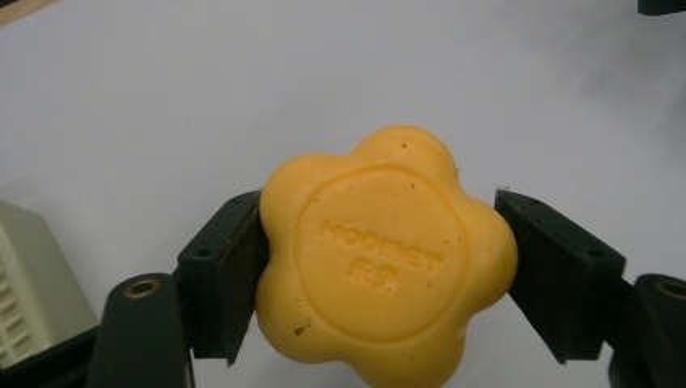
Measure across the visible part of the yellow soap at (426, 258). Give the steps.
True size ≈ 5.3 cm
Edges: (271, 251), (515, 262)
Size in the image = √((515 - 271)² + (262 - 251)²) = 244 px
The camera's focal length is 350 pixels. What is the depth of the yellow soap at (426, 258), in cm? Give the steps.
Distance from the camera = focal length · true size / size in the image = 350 · 5.3 / 244 = 7.6 cm
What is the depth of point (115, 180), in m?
0.21
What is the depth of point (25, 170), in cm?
21.8
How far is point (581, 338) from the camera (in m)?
0.07
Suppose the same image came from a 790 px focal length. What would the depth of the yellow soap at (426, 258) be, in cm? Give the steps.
Distance from the camera = focal length · true size / size in the image = 790 · 5.3 / 244 = 17.2 cm
